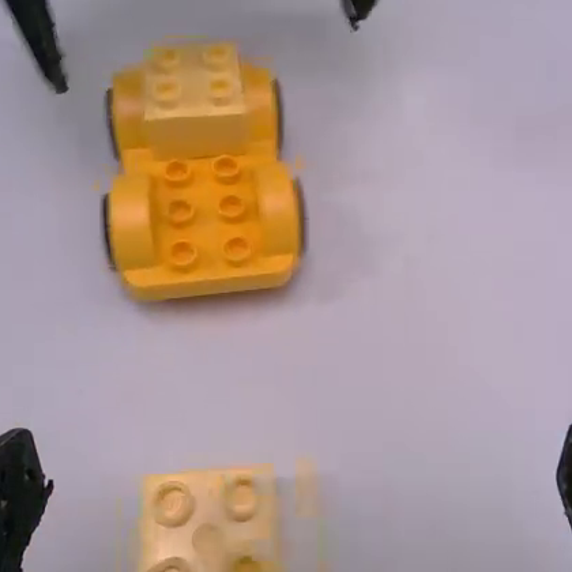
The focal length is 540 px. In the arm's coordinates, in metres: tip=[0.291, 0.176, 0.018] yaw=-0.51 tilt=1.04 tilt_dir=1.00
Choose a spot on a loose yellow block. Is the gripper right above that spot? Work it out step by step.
Loose yellow block: at (207, 534)
Where the gripper would land: (282, 511)
Offset right in the picture ≈ -0.018 m
Offset up in the picture ≈ -0.008 m
Picture right, in the arm's axes = (cos(yaw), sin(yaw)) = (cos(-0.51), sin(-0.51)) = (0.873, -0.488)
Picture up, in the arm's axes = (-sin(yaw), cos(yaw)) = (0.488, 0.873)
Move = offset right × picture right + offset up × picture up = -0.018 × (0.873, -0.488) + (-0.008) × (0.488, 0.873) = (-0.020, 0.002) m
Goal = tip + move = (0.291, 0.176) + (-0.020, 0.002) = (0.271, 0.178) m
Length of the move = √((-0.020)² + 0.002²) = 0.02010 m
Lined up (within 0.02 m)? 0.02010 ≥ 0.02, so no
